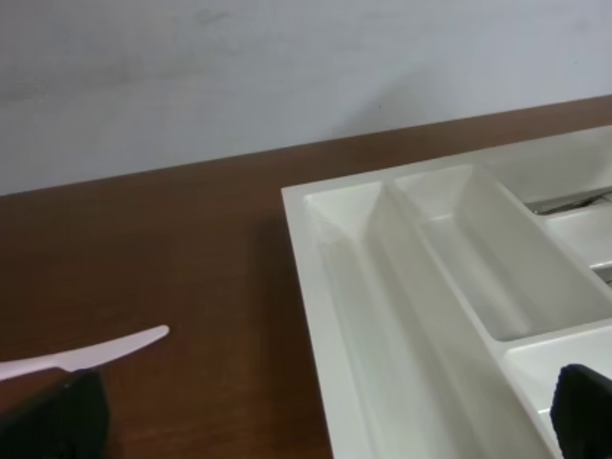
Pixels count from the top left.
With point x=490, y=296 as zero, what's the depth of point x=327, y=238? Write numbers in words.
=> eighty-three millimetres
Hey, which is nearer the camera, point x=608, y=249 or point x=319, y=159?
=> point x=608, y=249
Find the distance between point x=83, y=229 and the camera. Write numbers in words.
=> five hundred twenty-four millimetres
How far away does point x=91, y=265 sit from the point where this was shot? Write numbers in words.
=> four hundred sixty millimetres
